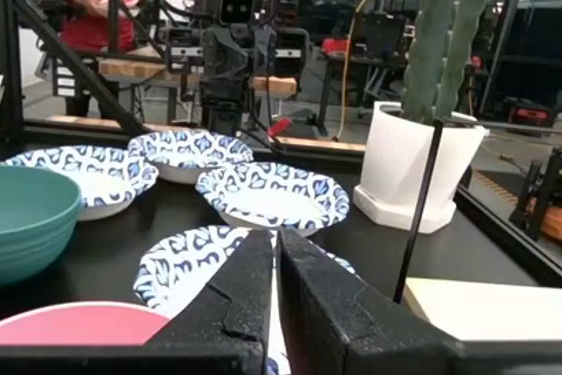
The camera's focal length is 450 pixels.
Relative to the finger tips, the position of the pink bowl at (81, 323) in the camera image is lower.
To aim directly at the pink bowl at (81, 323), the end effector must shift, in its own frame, down.
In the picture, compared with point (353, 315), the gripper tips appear higher.
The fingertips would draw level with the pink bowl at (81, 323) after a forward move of 12 centimeters.
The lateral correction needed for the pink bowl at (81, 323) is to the left.
